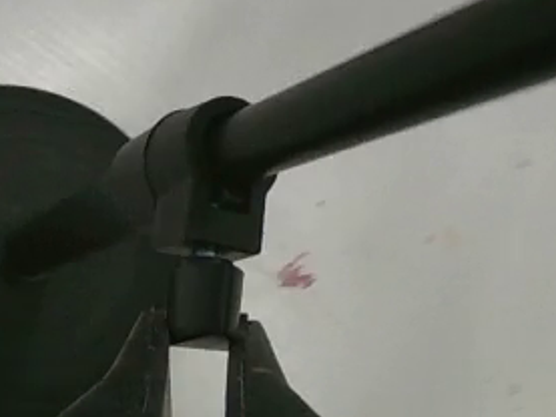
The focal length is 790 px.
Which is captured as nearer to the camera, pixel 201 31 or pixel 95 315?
pixel 95 315

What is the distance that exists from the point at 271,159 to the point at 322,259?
0.652 ft

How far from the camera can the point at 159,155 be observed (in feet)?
0.454

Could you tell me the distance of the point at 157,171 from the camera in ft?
0.457

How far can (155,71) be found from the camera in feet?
0.990

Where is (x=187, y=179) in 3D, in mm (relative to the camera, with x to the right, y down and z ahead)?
(-15, -5, 131)

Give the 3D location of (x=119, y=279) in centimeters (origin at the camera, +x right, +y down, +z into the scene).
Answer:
(-5.5, 2.4, 26.7)

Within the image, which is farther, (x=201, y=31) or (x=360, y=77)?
(x=201, y=31)

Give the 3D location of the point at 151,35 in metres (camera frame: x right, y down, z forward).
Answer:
(-0.049, -0.067, 0.304)

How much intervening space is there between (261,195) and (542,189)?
277mm

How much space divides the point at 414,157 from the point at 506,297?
77 millimetres

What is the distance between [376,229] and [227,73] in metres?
0.090

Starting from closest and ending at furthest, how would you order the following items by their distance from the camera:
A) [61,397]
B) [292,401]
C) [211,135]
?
1. [292,401]
2. [211,135]
3. [61,397]

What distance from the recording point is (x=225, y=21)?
32.1 cm

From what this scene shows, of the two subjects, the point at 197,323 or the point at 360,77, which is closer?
the point at 360,77

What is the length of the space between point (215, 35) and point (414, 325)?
0.477 ft

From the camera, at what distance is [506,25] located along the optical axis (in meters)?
0.087

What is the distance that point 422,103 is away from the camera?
0.322 ft

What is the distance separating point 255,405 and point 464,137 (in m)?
0.289

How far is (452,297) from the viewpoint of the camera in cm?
34.4

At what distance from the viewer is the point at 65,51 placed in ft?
0.941

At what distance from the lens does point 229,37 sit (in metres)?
0.320

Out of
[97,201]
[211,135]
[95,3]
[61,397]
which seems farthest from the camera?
[95,3]
